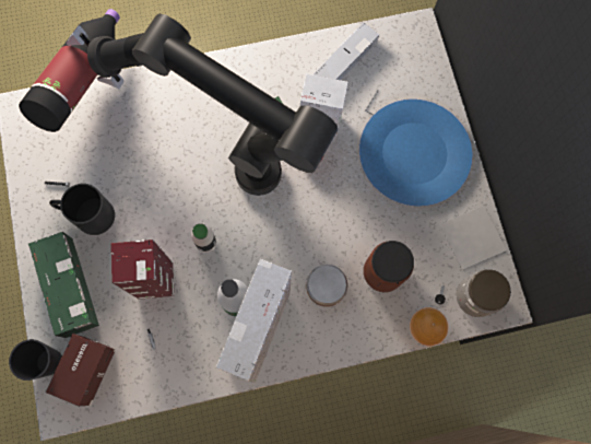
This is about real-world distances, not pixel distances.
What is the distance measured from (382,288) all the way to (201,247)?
1.242 feet

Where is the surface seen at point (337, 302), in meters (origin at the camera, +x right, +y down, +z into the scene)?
(0.085, 0.164, 1.342)

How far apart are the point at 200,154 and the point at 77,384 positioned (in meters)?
0.539

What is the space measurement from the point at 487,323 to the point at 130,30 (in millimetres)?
1546

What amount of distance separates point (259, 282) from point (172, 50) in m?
0.451

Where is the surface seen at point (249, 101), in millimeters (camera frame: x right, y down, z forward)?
(-78, -206, 1116)

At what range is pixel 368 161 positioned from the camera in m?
1.439

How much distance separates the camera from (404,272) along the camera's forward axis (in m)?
1.263

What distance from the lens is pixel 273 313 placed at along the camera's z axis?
42.62 inches

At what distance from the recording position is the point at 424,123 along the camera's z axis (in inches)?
57.93

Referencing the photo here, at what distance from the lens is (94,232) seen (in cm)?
137.5

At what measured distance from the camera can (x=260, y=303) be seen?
1.086m

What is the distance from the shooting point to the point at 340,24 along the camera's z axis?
224.2cm

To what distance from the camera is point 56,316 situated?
128.7cm

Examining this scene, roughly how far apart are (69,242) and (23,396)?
808 millimetres

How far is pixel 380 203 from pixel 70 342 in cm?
69.6

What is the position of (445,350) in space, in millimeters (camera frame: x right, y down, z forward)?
(452, 388, 1980)

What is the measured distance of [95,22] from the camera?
136.3 cm
